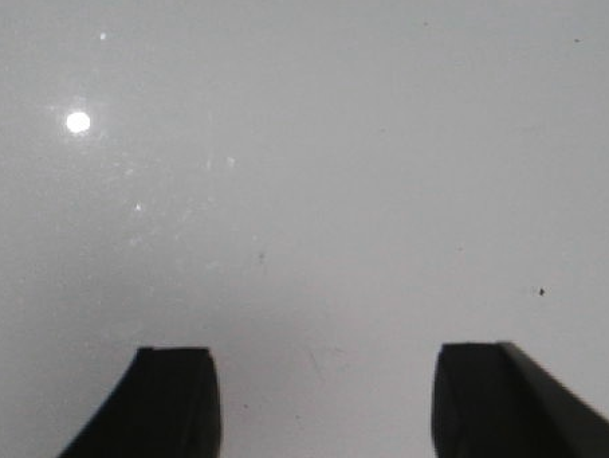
> Depth to the point at [90, 265], please.
Around 335 mm.
> Does the point at [428, 101] lie beyond 1000 mm of the camera? Answer yes or no.
No.
> Estimate how far the point at [90, 265] lies from the point at [138, 67] in the physical scene.
Around 121 mm.
> I'd like to know the distance between the point at [377, 151] and the point at [428, 101].
Around 48 mm.
> Looking at this photo, what's the depth of the point at [466, 106]?
392 mm from the camera.
